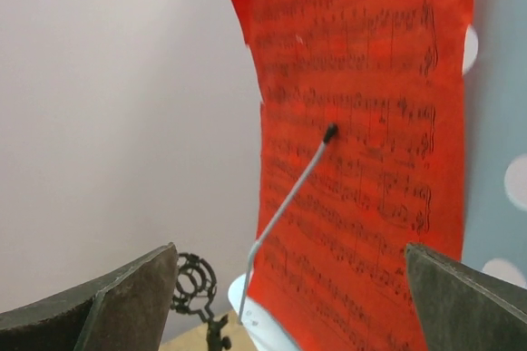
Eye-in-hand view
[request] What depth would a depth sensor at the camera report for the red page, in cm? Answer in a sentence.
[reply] I'd say 20.9 cm.
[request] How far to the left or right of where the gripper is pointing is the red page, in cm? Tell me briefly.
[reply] Best guess: 3.4 cm right.
